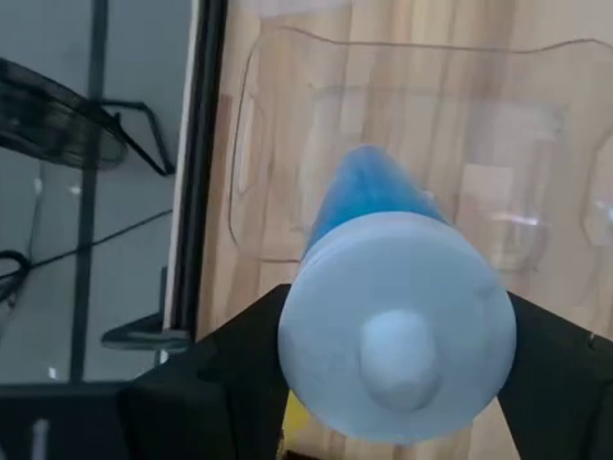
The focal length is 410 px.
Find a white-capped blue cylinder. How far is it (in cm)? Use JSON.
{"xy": [397, 326], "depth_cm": 7.2}
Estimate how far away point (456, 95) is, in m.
0.361
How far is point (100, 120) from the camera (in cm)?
113.8
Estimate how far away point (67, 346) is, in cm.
160.1
